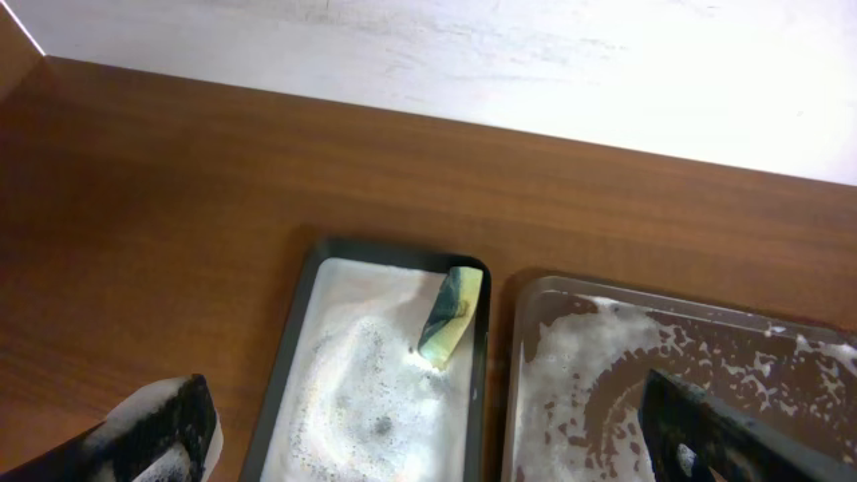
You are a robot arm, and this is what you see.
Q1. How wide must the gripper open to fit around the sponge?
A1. 3.9cm

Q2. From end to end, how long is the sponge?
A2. 9.7cm

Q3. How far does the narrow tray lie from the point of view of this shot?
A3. 40.6cm

